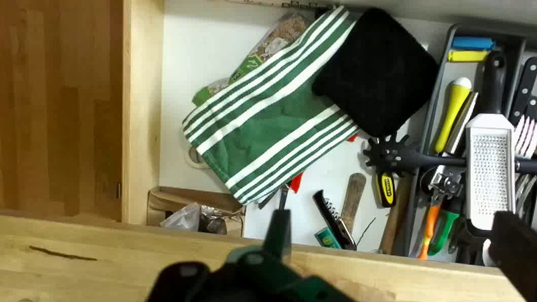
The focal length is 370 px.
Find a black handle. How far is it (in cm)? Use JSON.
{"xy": [495, 61], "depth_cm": 53.7}
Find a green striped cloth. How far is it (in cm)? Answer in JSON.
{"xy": [263, 128], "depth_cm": 53.9}
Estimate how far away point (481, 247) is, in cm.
60.8
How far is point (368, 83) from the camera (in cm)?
52.3
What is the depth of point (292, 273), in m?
0.10
